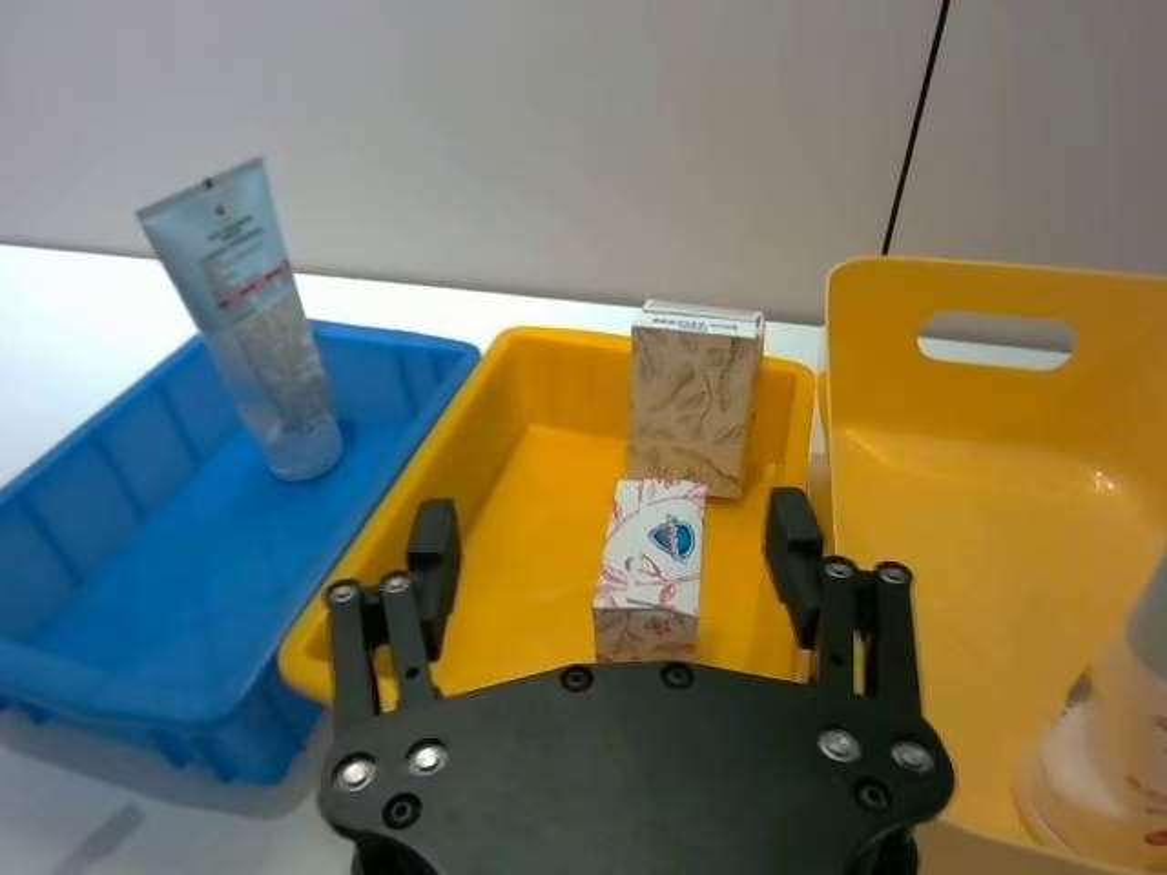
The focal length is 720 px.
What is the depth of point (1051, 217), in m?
0.41
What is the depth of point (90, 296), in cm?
56.3
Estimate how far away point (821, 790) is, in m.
0.10
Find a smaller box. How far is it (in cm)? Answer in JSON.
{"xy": [651, 571], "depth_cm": 21.4}
